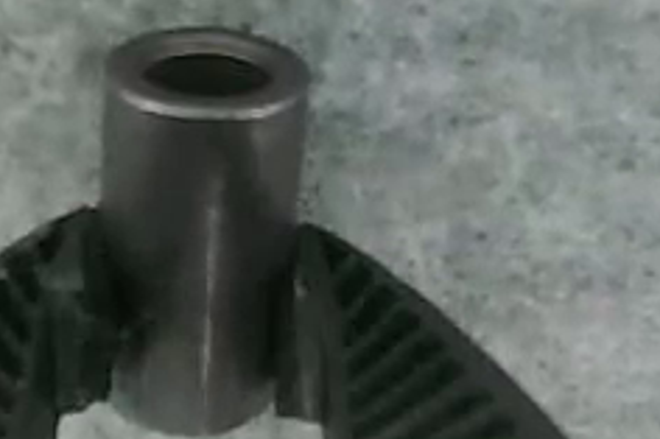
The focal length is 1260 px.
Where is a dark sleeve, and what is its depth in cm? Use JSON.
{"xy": [202, 141], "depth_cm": 11.1}
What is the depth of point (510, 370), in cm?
14.1
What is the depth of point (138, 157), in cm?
11.3
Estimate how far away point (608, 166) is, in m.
0.135
